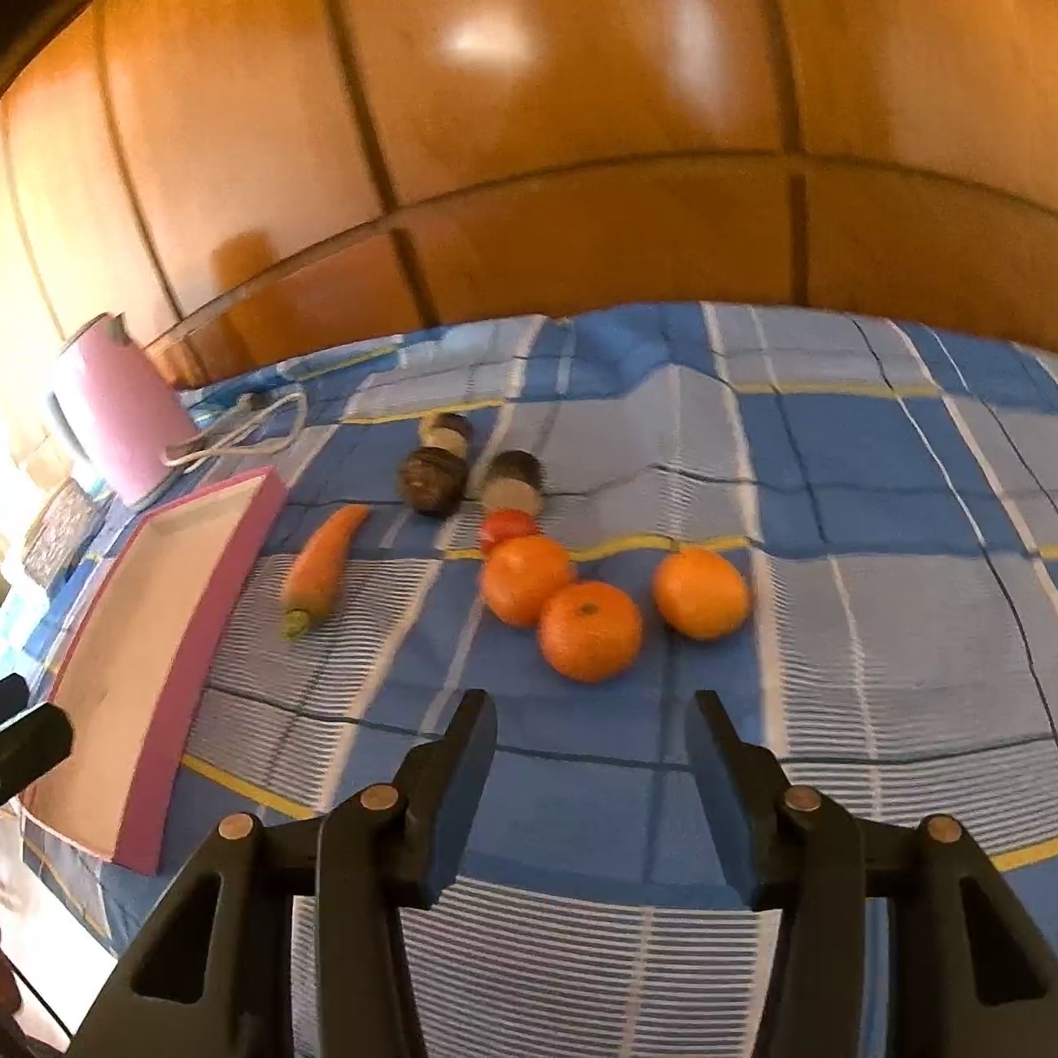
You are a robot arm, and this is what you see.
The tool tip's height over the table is 2 inches.
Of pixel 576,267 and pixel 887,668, pixel 576,267 is higher.
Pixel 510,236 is 4 inches above the table.
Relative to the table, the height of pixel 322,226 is 7 inches.
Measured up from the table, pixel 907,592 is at 0 inches.
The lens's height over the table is 7 inches.
